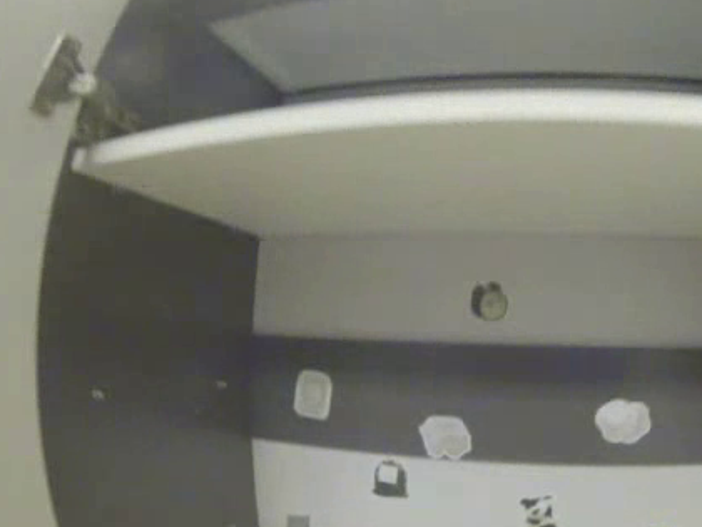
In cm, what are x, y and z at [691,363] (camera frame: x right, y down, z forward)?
(28.7, 9.5, 37.9)

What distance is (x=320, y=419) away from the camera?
0.495 metres

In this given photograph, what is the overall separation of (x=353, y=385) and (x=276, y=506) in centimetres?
17.4

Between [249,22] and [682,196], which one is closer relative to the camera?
[682,196]

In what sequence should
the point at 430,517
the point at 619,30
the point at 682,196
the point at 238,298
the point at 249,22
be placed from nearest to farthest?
the point at 682,196 → the point at 619,30 → the point at 249,22 → the point at 430,517 → the point at 238,298

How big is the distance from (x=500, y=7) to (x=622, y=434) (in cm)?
40.6

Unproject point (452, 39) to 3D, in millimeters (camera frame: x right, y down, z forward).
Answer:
(68, -207, 395)

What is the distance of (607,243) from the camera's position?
42.4 cm

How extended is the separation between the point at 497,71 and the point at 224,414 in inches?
17.17

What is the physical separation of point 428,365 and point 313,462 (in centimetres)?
16.2

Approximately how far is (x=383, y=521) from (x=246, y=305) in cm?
27.2

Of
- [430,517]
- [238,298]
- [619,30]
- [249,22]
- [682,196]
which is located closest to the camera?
[682,196]

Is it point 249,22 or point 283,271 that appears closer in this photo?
point 249,22

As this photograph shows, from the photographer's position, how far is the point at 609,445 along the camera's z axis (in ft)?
1.294

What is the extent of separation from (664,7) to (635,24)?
34 millimetres

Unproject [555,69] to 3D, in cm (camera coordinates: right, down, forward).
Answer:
(16.7, -20.1, 42.1)

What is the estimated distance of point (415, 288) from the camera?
484 millimetres

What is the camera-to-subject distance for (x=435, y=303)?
475 mm

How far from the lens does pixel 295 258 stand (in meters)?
0.535

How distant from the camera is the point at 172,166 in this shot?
317 mm

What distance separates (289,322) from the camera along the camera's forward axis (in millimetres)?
524

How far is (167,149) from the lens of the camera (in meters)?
0.289
